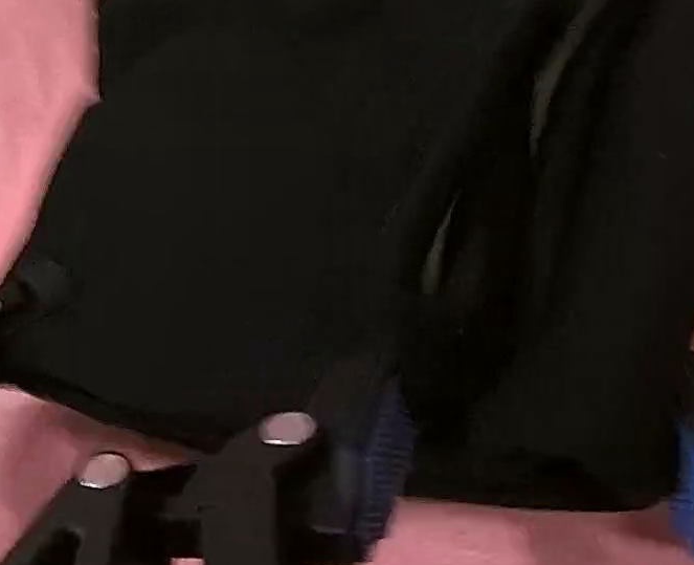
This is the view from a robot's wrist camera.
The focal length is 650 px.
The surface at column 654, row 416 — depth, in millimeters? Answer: Approximately 97 millimeters.
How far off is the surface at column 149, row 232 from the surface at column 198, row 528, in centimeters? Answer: Approximately 14.9 centimeters.
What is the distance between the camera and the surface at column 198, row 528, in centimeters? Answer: Approximately 8.2 centimeters.
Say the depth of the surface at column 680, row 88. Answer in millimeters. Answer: Approximately 116 millimeters.
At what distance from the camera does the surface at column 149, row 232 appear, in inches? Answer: Approximately 8.5 inches.
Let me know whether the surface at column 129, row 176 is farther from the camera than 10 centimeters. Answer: Yes.
